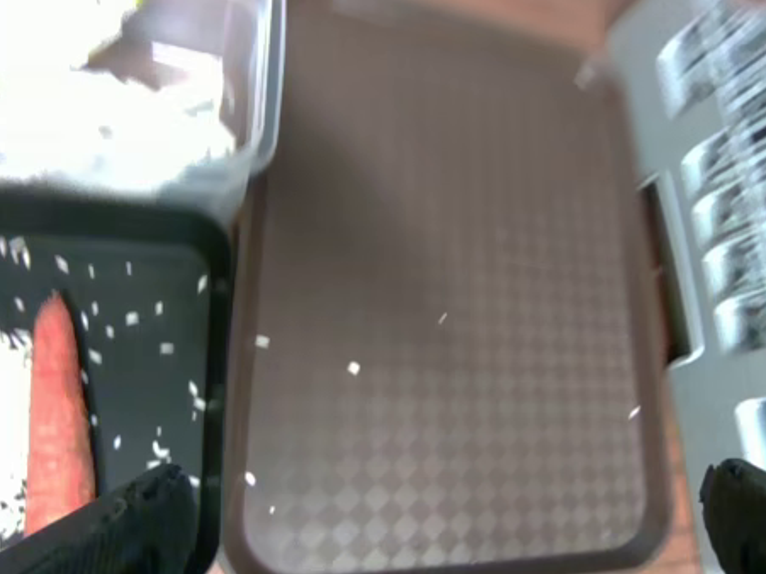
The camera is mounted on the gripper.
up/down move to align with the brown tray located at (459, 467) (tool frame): 0.18 m down.
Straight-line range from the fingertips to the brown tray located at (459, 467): 0.26 m.
